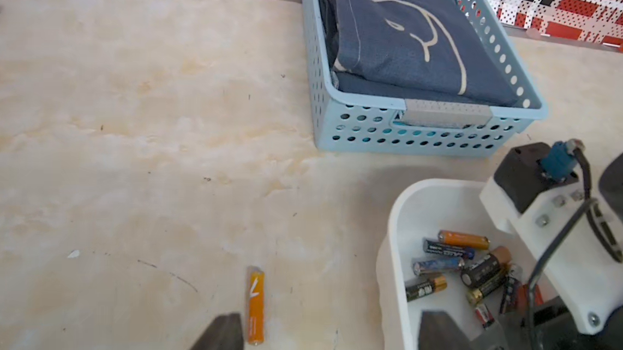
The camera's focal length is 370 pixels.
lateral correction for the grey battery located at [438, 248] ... Right.
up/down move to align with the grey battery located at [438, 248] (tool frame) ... Down: 14.0 cm.
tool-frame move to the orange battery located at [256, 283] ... Left: 5.2 cm; down: 12.3 cm; forward: 12.2 cm.
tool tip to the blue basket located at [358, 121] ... 23.0 cm.
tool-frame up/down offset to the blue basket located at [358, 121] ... Down: 5.4 cm.
